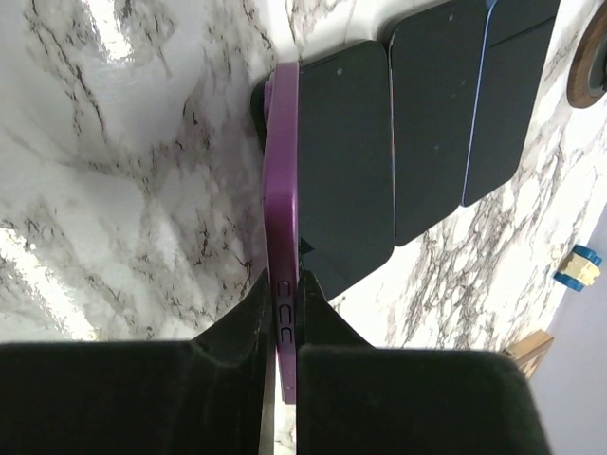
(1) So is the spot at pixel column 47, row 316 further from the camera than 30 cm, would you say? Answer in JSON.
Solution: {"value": false}
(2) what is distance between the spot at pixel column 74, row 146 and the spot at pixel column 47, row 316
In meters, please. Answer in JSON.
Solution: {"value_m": 0.073}
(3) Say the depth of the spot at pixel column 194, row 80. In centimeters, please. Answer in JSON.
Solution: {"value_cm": 14.1}
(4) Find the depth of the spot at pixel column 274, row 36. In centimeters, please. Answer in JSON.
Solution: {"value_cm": 15.0}
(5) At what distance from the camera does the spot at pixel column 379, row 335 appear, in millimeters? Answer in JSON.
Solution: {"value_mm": 320}
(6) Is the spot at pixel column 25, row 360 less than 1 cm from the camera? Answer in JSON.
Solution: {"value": false}
